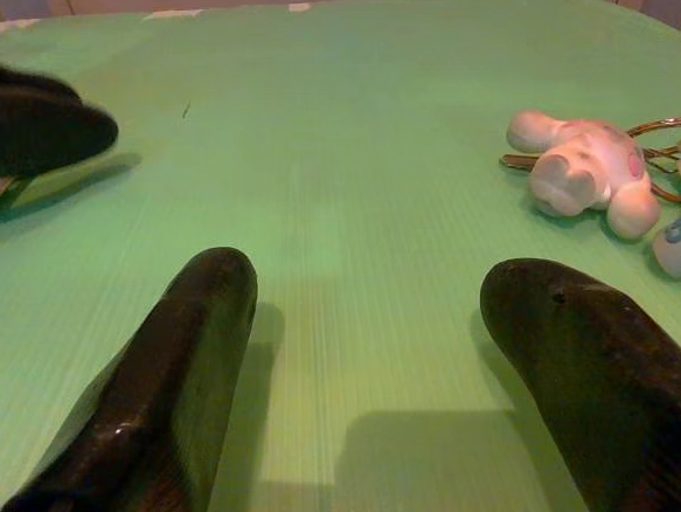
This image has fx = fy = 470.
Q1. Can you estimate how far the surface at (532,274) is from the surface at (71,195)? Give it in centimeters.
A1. I'd say 16.2 cm.

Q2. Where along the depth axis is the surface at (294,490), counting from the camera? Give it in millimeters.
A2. The camera is 89 mm from the surface at (294,490).

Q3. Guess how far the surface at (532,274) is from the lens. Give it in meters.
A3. Maybe 0.089 m.

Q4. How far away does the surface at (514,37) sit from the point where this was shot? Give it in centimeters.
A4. It's roughly 30.9 cm from the lens.

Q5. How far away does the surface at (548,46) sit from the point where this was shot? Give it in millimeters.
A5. It's 289 mm away.

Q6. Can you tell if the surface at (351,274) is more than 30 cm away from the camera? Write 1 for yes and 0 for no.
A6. 0

